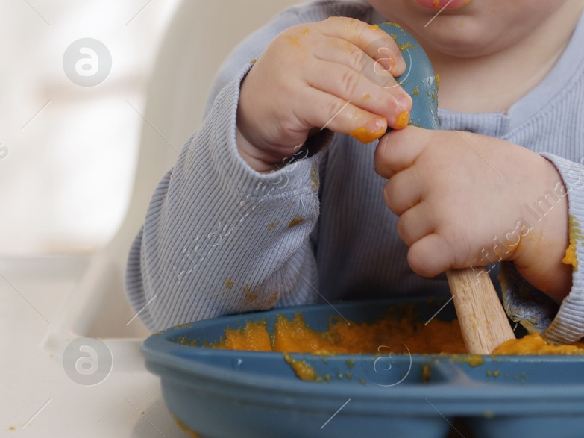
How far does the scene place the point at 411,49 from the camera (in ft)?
1.83

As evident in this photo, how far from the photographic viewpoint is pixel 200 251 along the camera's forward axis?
1.99 feet

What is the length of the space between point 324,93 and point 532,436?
0.67 ft

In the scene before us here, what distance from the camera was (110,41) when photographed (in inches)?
107

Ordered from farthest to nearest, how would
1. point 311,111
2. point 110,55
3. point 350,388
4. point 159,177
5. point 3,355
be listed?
point 110,55 → point 159,177 → point 3,355 → point 311,111 → point 350,388

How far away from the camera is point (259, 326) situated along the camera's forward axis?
59 centimetres

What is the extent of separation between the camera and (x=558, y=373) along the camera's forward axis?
45 cm

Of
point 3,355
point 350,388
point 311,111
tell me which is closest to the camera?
point 350,388

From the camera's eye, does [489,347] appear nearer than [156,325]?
Yes

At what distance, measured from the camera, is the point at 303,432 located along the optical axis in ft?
1.37

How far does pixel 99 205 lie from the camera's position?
2.77m

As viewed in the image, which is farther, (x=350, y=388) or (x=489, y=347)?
(x=489, y=347)

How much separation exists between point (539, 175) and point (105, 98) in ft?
7.56

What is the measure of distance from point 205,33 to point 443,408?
643 millimetres

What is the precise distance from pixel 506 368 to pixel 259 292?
0.21 m

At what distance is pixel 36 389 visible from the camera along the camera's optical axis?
56 cm

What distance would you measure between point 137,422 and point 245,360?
75mm

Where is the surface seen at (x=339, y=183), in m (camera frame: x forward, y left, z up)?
(0.72, -0.03, 0.02)

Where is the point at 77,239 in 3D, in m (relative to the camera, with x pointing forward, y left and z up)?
(2.75, 0.57, -0.05)

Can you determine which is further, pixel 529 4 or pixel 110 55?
pixel 110 55

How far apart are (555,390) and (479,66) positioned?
365mm

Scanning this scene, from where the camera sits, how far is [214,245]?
597 millimetres

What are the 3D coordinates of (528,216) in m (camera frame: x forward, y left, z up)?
(0.54, -0.12, 0.00)
